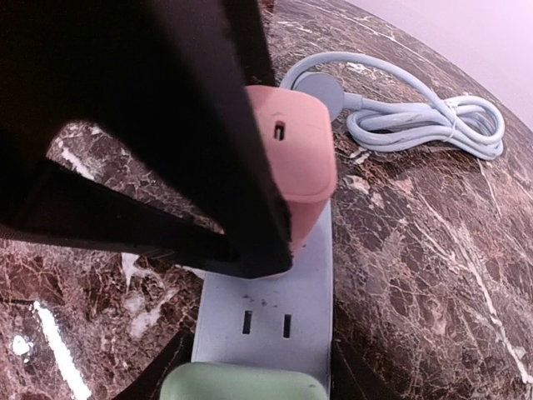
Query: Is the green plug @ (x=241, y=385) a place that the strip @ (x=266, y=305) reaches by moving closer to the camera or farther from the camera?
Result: closer
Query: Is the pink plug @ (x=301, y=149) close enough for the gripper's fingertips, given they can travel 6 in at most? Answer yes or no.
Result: yes
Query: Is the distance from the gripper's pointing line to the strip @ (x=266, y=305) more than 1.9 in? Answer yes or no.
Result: no
